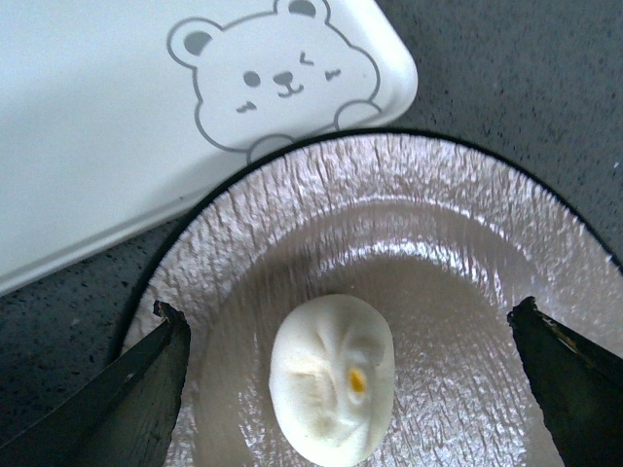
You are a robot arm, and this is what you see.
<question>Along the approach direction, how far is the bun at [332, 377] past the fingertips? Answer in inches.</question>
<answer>~0.5 inches</answer>
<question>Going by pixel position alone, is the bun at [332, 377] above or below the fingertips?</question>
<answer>below</answer>
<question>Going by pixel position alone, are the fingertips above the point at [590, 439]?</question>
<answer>yes</answer>
